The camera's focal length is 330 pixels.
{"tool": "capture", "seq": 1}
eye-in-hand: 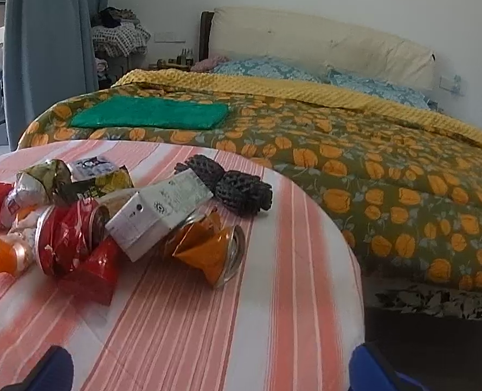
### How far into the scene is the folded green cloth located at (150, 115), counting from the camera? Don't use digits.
Seven hundred seventy-six millimetres.

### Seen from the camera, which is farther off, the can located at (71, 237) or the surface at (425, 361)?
The surface at (425, 361).

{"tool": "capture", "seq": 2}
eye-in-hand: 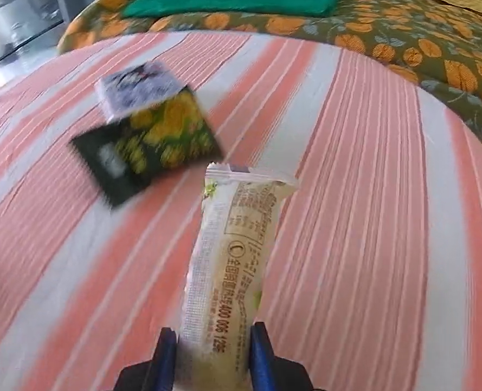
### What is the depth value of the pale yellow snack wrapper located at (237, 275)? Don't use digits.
One hundred sixteen millimetres.

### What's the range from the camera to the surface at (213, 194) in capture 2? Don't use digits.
One hundred twenty-one millimetres.

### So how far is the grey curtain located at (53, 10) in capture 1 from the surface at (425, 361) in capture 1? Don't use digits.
Two thousand three hundred fifty-three millimetres.

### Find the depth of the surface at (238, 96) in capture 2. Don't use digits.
Two hundred seventy-five millimetres.

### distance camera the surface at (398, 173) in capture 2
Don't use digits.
Two hundred five millimetres.

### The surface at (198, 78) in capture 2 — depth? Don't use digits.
Three hundred six millimetres.

